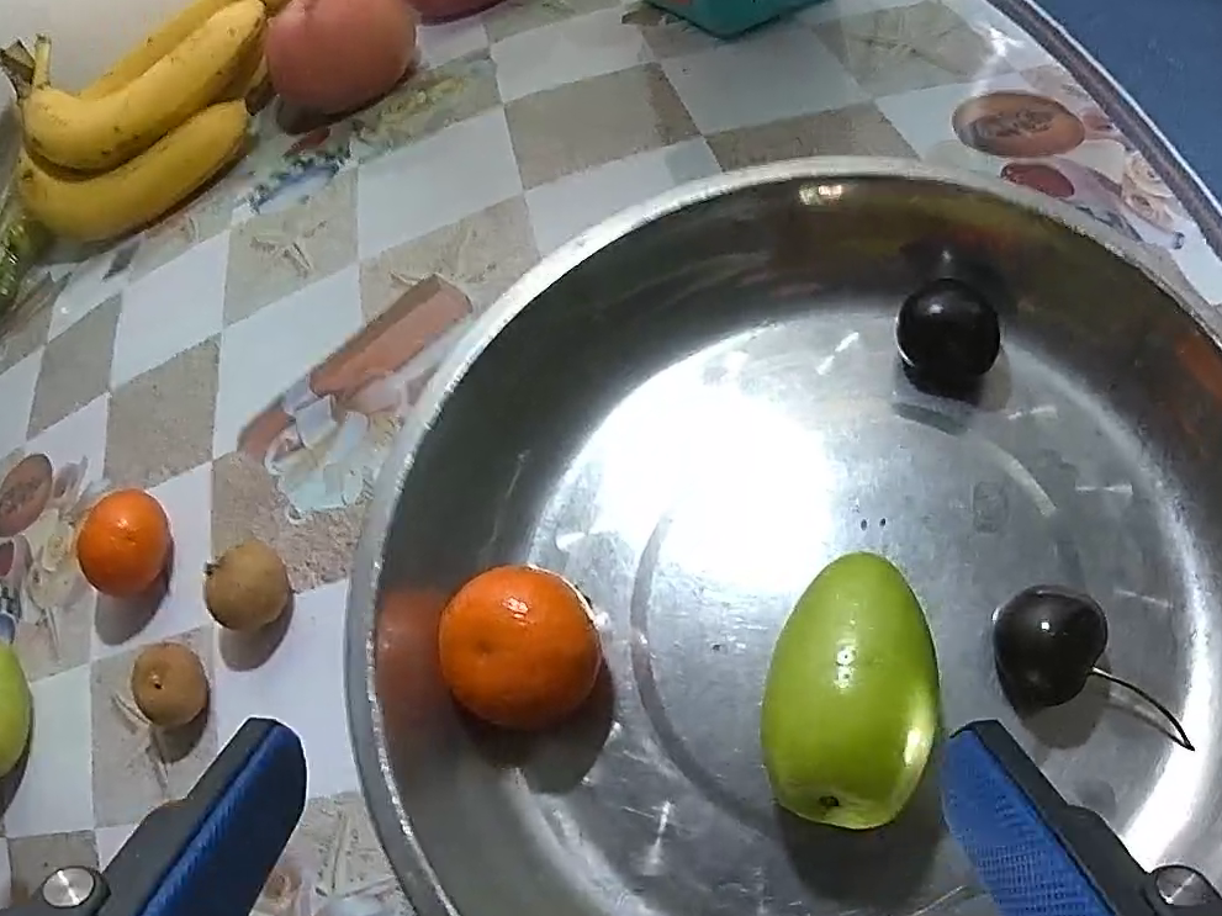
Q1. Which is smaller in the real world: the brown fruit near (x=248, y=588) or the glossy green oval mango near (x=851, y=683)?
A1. The brown fruit.

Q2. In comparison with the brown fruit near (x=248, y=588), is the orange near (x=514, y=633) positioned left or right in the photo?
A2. Right.

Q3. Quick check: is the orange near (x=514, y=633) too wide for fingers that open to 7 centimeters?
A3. No.

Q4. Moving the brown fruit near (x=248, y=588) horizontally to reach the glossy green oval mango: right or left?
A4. Right.

